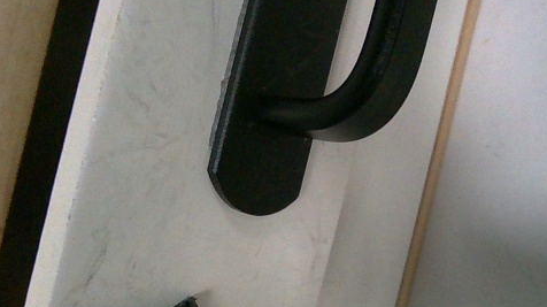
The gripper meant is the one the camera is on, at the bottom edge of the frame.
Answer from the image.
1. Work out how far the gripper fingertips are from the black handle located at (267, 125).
43 mm, roughly.
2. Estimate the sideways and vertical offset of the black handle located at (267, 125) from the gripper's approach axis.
It's 23 mm left and 32 mm up.
